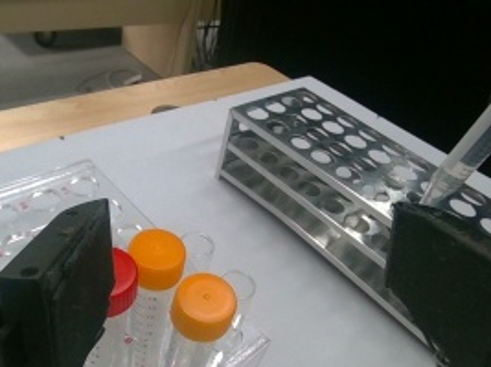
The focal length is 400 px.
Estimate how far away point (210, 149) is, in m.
0.413
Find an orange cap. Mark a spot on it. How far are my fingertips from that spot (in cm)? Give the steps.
Where the fingertips would meet: at (245, 227), depth ≈ 11.2 cm
Orange cap: at (205, 298), depth ≈ 13.0 cm
Forward = object depth - fingertip depth = 13.0 - 11.2 = 1.8 cm
Right of the fingertips ≈ -1.1 cm
Down from the fingertips ≈ 2.3 cm
Distance = √(forward² + right² + down²) = √(1.8² + (-1.1)² + 2.3²) = 3.1 cm
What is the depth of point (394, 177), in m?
0.296
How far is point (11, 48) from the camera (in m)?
2.037
